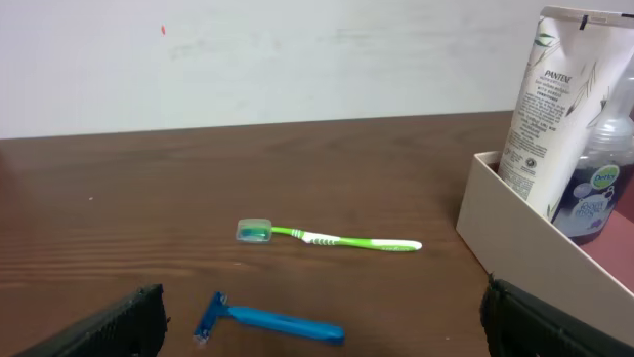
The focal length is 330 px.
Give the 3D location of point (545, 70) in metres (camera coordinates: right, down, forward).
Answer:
(0.164, -0.078, 0.237)

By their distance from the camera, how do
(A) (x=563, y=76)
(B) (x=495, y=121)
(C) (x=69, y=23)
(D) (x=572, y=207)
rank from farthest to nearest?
(B) (x=495, y=121) → (C) (x=69, y=23) → (D) (x=572, y=207) → (A) (x=563, y=76)

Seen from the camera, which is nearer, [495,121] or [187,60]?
[187,60]

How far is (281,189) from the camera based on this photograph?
427mm

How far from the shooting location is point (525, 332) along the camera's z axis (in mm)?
68

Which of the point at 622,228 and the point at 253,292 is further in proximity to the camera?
the point at 622,228

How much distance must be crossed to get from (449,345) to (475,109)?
48.6 cm

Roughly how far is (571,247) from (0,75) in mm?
760

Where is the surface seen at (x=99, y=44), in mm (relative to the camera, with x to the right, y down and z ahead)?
(-335, -206, 509)

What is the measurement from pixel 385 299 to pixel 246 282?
125mm

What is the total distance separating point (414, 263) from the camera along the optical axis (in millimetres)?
318

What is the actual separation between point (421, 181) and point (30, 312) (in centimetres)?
42.7

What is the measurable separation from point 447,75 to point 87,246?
1.896ft

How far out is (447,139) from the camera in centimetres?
52.9

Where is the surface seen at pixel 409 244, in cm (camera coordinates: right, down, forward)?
(9.1, 6.6, 33.0)

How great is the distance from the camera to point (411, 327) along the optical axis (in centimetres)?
26.2

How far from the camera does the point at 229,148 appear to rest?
52.8cm

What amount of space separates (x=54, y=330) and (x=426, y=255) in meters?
0.330

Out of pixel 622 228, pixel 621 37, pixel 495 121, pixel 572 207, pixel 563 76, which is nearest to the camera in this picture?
pixel 621 37

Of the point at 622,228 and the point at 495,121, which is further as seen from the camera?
the point at 495,121

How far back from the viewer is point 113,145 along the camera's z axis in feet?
1.795

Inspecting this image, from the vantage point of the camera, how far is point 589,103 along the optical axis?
0.215 metres

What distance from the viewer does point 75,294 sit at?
29.6 cm
